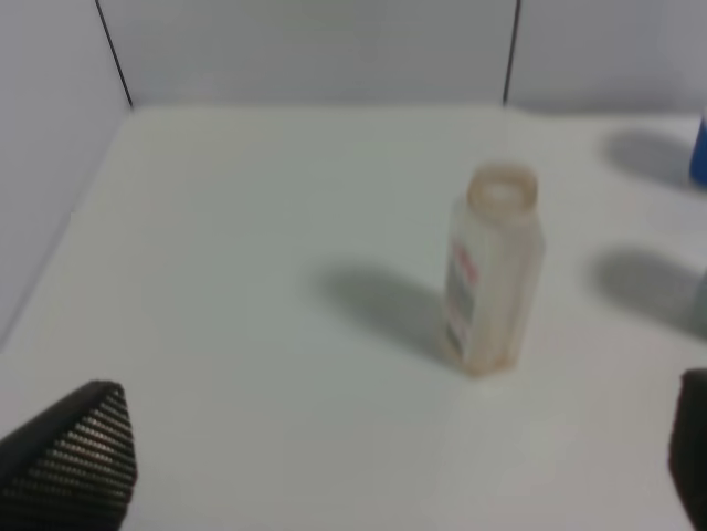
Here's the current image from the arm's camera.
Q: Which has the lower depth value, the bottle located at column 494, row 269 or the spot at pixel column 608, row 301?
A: The bottle located at column 494, row 269.
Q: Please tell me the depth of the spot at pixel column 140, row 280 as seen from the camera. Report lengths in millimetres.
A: 514 mm.
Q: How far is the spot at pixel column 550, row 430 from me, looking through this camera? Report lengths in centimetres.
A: 40.2 cm.
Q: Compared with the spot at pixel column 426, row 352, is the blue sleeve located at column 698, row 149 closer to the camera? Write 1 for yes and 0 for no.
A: 0
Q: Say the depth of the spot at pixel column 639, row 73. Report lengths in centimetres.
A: 65.6 cm.
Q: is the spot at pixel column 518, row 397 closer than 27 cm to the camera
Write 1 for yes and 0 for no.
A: 0
